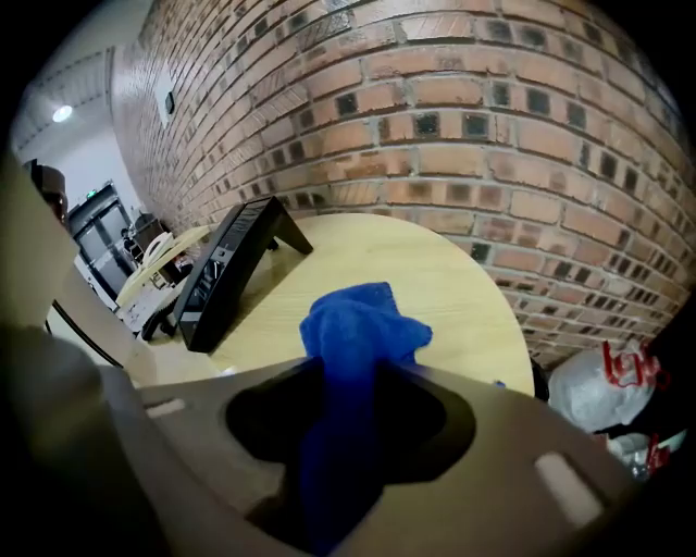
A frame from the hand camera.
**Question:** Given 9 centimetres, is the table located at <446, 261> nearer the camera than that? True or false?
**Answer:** False.

